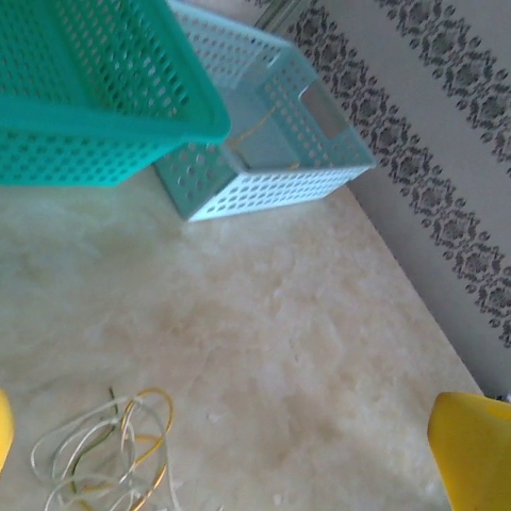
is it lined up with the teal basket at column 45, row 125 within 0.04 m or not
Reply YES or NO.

NO.

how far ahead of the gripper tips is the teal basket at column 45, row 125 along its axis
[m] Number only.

0.129

